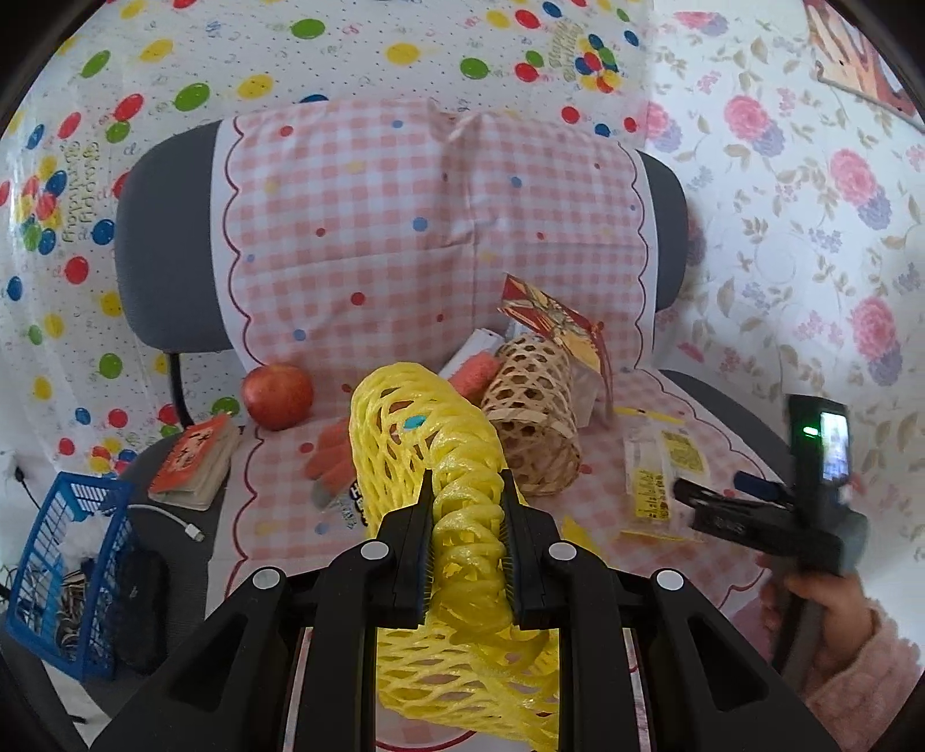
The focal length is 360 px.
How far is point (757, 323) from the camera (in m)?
0.529
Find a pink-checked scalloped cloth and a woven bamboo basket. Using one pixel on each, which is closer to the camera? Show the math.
Pink-checked scalloped cloth: pixel (370, 228), depth: about 31.8 cm
Woven bamboo basket: pixel (528, 400), depth: about 24.6 cm
Comparison: 24.6 < 31.8
Closer to the camera: woven bamboo basket
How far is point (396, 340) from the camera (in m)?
0.384
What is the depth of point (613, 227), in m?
0.425
